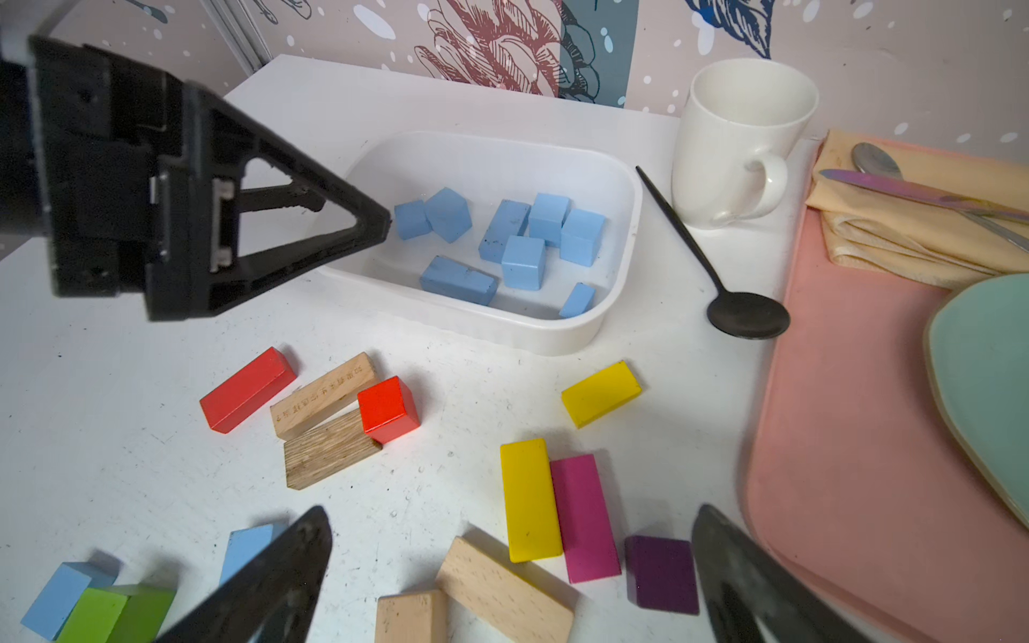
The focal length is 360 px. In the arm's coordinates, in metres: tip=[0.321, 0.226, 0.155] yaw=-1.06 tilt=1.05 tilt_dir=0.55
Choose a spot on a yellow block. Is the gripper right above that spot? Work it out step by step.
Yellow block: at (534, 532)
Spot straight below the gripper: (530, 550)
Error right in the image ≈ 0.002 m
Error up in the image ≈ 0.008 m
Image right, in the arm's axes = (cos(yaw), sin(yaw)) = (cos(-1.06), sin(-1.06)) = (0.489, -0.872)
Image up, in the arm's axes = (-sin(yaw), cos(yaw)) = (0.872, 0.489)
Move = error right × image right + error up × image up = 0.002 × (0.489, -0.872) + 0.008 × (0.872, 0.489) = (0.008, 0.002) m
New position = tip + move = (0.321, 0.226) + (0.008, 0.002) = (0.329, 0.228) m
Length of the move = √(0.008² + 0.002²) = 0.008 m
Lined up (within 0.02 m)? 0.008 < 0.02, so yes
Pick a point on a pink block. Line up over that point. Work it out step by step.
Pink block: at (591, 554)
Spot straight below the gripper: (530, 550)
Error right in the image ≈ 0.034 m
Error up in the image ≈ -0.002 m
Image right, in the arm's axes = (cos(yaw), sin(yaw)) = (cos(-1.06), sin(-1.06)) = (0.489, -0.872)
Image up, in the arm's axes = (-sin(yaw), cos(yaw)) = (0.872, 0.489)
Move = error right × image right + error up × image up = 0.034 × (0.489, -0.872) + (-0.002) × (0.872, 0.489) = (0.015, -0.031) m
New position = tip + move = (0.321, 0.226) + (0.015, -0.031) = (0.336, 0.195) m
Length of the move = √(0.015² + (-0.031)²) = 0.034 m
Already lined up (within 0.02 m)? 0.034 ≥ 0.02, so no
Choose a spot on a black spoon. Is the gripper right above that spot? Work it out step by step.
Black spoon: at (748, 315)
Spot straight below the gripper: (530, 550)
Error right in the image ≈ 0.158 m
Error up in the image ≈ 0.134 m
Image right, in the arm's axes = (cos(yaw), sin(yaw)) = (cos(-1.06), sin(-1.06)) = (0.489, -0.872)
Image up, in the arm's axes = (-sin(yaw), cos(yaw)) = (0.872, 0.489)
Move = error right × image right + error up × image up = 0.158 × (0.489, -0.872) + 0.134 × (0.872, 0.489) = (0.194, -0.072) m
New position = tip + move = (0.321, 0.226) + (0.194, -0.072) = (0.515, 0.154) m
Length of the move = √(0.194² + (-0.072)²) = 0.207 m
Lined up (within 0.02 m)? 0.207 ≥ 0.02, so no
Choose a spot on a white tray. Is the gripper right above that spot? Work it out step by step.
White tray: at (416, 164)
Spot straight below the gripper: (530, 550)
Error right in the image ≈ -0.106 m
Error up in the image ≈ 0.302 m
Image right, in the arm's axes = (cos(yaw), sin(yaw)) = (cos(-1.06), sin(-1.06)) = (0.489, -0.872)
Image up, in the arm's axes = (-sin(yaw), cos(yaw)) = (0.872, 0.489)
Move = error right × image right + error up × image up = -0.106 × (0.489, -0.872) + 0.302 × (0.872, 0.489) = (0.212, 0.240) m
New position = tip + move = (0.321, 0.226) + (0.212, 0.240) = (0.533, 0.466) m
Length of the move = √(0.212² + 0.240²) = 0.320 m
Lined up (within 0.02 m)? 0.320 ≥ 0.02, so no
